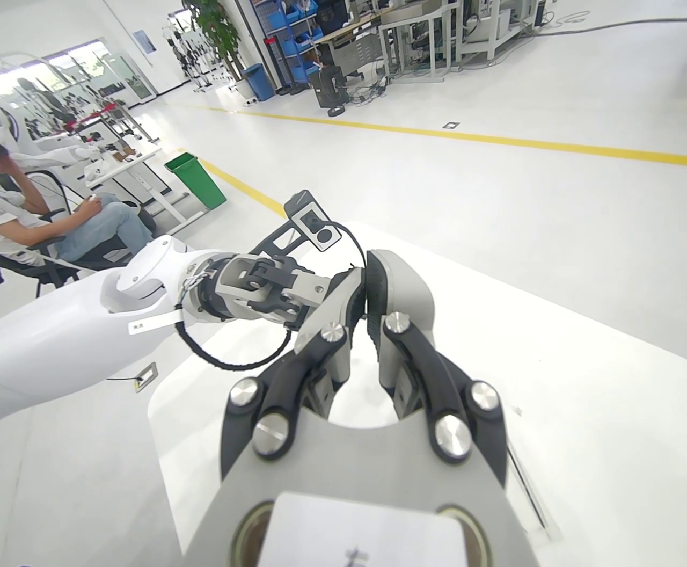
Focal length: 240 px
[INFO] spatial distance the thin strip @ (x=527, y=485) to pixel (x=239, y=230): 231 cm
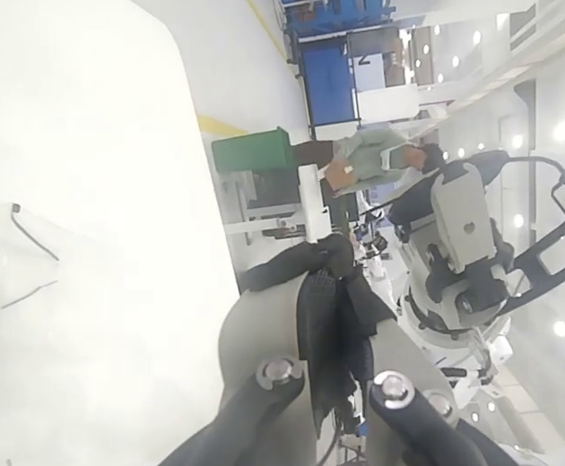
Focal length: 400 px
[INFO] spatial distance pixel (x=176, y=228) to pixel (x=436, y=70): 771 cm
